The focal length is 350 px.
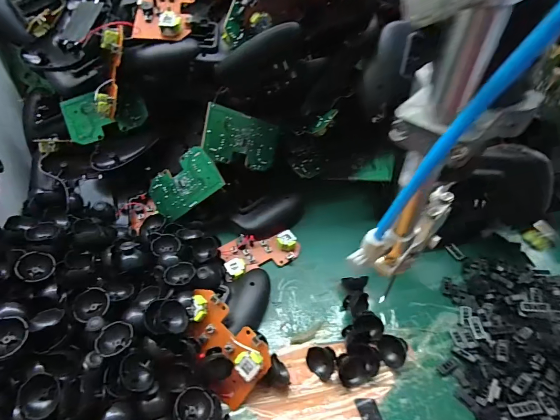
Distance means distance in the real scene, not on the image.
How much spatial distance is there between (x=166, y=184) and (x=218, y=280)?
0.131 m

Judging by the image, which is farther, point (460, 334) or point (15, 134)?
point (15, 134)

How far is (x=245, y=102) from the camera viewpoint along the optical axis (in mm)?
387

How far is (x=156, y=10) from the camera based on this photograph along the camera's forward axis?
34.3 centimetres

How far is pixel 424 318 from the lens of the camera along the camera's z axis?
34.7 centimetres

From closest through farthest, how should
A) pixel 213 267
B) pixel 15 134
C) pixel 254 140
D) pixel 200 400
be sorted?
1. pixel 200 400
2. pixel 213 267
3. pixel 254 140
4. pixel 15 134

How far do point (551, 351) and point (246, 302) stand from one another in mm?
257

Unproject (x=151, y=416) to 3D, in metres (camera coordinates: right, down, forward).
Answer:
(-0.096, 0.152, 0.257)

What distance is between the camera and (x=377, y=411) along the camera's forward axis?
29.5 cm

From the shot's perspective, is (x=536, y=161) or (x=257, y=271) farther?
(x=257, y=271)

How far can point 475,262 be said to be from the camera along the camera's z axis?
0.386 meters

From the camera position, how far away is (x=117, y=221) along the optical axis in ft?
1.335

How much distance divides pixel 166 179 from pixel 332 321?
0.235 m

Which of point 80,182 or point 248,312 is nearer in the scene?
point 248,312

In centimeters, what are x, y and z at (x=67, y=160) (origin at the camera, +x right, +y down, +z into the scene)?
(-25.7, -6.0, 40.4)

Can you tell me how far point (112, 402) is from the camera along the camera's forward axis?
0.244 metres

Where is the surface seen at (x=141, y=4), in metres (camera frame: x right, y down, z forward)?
(-0.142, -0.209, 0.339)

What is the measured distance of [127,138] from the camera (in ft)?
1.308

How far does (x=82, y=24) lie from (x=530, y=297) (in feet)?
1.720

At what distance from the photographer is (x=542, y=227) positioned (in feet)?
1.156

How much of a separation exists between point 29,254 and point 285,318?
0.236 m

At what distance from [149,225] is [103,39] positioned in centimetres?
19.4

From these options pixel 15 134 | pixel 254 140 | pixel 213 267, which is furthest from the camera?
pixel 15 134
